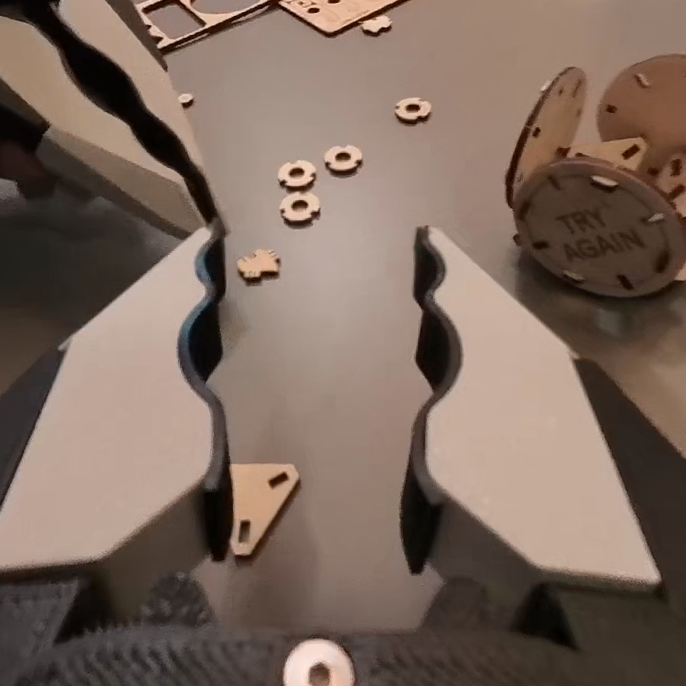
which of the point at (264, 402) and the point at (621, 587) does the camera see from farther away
point at (264, 402)
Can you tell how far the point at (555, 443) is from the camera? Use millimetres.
80
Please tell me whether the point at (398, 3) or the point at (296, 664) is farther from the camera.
point at (398, 3)
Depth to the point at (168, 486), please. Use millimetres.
72
